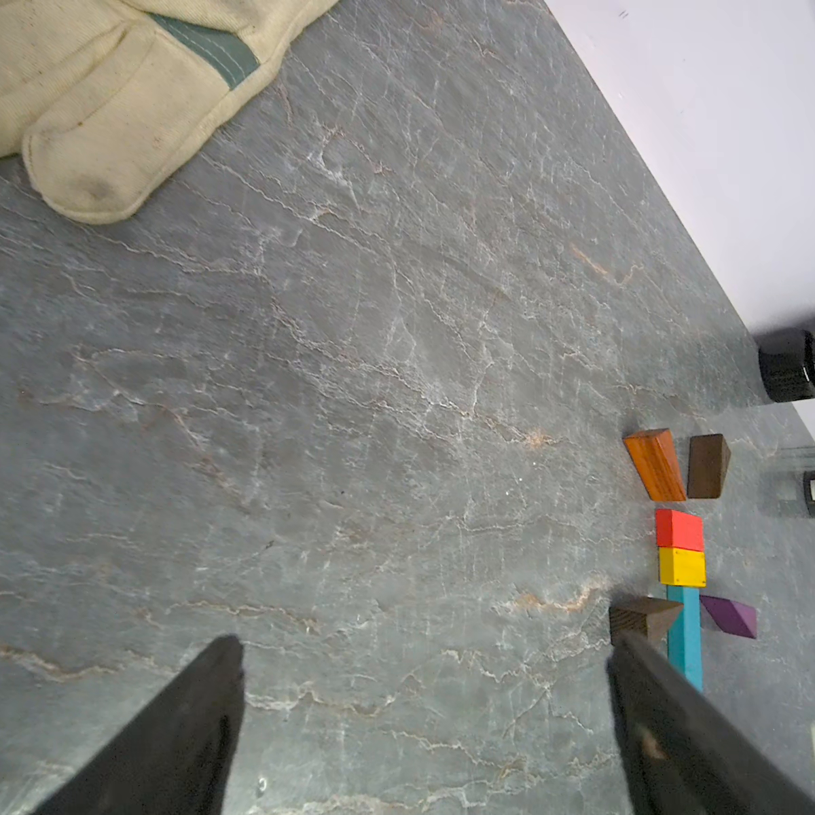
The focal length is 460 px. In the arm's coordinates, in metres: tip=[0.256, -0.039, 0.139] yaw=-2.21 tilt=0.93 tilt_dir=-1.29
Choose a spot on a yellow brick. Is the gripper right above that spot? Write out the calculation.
Yellow brick: pixel (682, 567)
Spot straight below the gripper: (228, 588)
Error right in the picture ≈ 0.372 m
Error up in the picture ≈ -0.014 m (measured parallel to the ground, though from here the point appears above the landing spot)
Picture right, in the arm's axes = (cos(yaw), sin(yaw)) = (cos(-2.21), sin(-2.21)) = (-0.597, -0.803)
Picture up, in the arm's axes = (-sin(yaw), cos(yaw)) = (0.803, -0.597)
Move = error right * picture right + error up * picture up = 0.372 * (-0.597, -0.803) + (-0.014) * (0.803, -0.597) = (-0.233, -0.290) m
Target = tip + move = (0.256, -0.039) + (-0.233, -0.290) = (0.023, -0.329) m
Length of the move = sqrt((-0.233)^2 + (-0.290)^2) = 0.372 m
Lined up (within 0.02 m)? 0.372 >= 0.02, so no
